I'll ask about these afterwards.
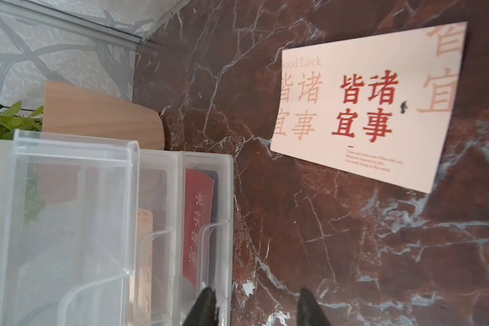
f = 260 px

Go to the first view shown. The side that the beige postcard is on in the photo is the right.
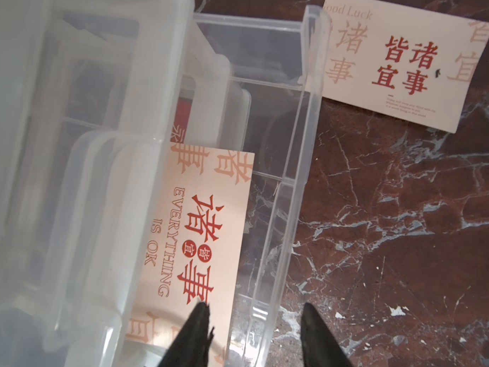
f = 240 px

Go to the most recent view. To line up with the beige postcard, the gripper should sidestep right.
